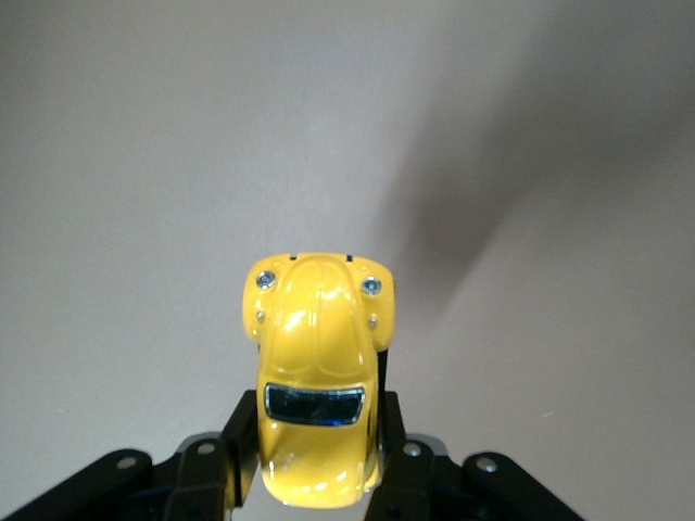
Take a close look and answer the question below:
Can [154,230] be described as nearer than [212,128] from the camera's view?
No

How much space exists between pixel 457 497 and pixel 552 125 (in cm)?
23.4

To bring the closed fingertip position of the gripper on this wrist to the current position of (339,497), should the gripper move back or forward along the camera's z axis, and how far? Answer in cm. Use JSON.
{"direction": "back", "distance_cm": 3.9}

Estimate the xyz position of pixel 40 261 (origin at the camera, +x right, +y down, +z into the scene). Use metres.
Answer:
(-0.252, -0.001, 0.338)

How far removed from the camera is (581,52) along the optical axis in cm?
24.5

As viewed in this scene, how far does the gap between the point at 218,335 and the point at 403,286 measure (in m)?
0.15

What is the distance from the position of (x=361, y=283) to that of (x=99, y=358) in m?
0.33

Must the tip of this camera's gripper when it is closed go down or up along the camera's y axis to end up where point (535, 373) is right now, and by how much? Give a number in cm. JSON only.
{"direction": "down", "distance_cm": 2.4}

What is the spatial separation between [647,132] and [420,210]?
14.4cm

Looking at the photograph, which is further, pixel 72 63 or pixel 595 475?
pixel 595 475

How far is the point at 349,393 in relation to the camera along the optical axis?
0.396ft

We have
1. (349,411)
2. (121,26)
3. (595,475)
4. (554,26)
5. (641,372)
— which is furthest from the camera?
(595,475)

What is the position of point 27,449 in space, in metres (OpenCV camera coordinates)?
(-0.315, 0.183, 0.407)

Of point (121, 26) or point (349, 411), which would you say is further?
point (121, 26)

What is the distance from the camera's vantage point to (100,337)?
1.160 ft

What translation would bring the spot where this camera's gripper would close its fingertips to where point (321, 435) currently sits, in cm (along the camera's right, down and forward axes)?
(0.3, -0.9, -4.2)

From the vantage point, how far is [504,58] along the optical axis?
0.25 metres

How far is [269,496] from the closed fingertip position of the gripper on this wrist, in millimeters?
263

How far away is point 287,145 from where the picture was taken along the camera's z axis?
28.5cm

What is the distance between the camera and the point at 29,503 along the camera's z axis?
94 millimetres

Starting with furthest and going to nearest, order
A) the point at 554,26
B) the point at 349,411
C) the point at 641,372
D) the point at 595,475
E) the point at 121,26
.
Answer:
the point at 595,475 > the point at 641,372 > the point at 121,26 > the point at 554,26 > the point at 349,411

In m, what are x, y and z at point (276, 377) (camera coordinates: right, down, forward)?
(-0.021, 0.033, 0.121)

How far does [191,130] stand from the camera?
29.0 cm

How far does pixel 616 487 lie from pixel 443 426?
0.15 m

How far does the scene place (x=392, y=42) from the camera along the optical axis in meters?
0.26

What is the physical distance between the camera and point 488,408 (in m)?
0.33

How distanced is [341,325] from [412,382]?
22.7cm
